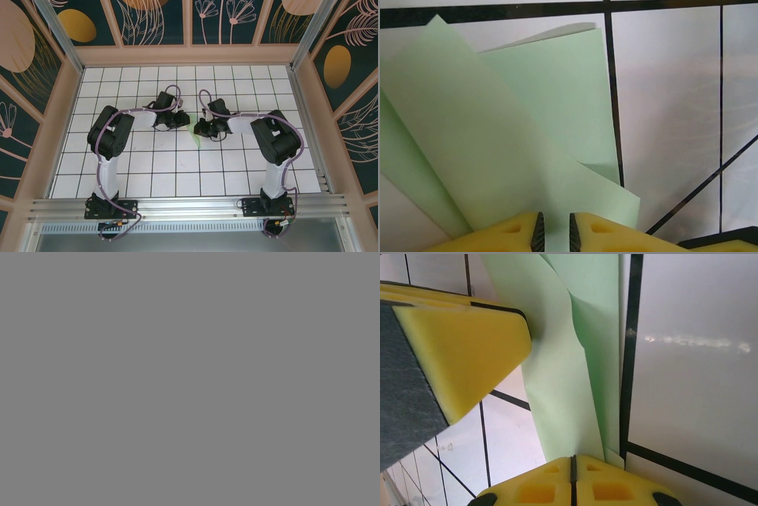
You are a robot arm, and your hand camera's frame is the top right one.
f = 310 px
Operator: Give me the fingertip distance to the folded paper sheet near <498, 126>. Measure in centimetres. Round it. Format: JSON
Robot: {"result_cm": 4}
